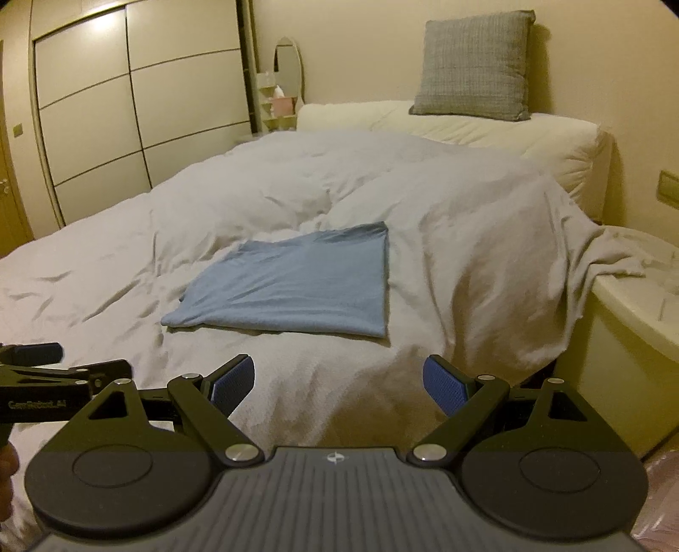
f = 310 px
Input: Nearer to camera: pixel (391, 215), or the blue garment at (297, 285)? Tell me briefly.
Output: The blue garment at (297, 285).
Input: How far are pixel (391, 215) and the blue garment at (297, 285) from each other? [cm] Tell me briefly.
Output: Straight line: 20.6 cm.
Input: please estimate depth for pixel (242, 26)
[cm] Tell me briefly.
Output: About 173.7 cm.
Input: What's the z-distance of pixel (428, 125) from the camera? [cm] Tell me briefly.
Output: I'd say 89.1 cm.
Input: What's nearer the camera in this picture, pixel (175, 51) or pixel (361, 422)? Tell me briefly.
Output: Pixel (361, 422), by the look of it.
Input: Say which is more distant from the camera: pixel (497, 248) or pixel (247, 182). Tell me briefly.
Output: Pixel (247, 182) lies farther out.
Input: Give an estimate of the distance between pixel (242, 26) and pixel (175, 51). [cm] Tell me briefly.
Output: approx 58.5 cm
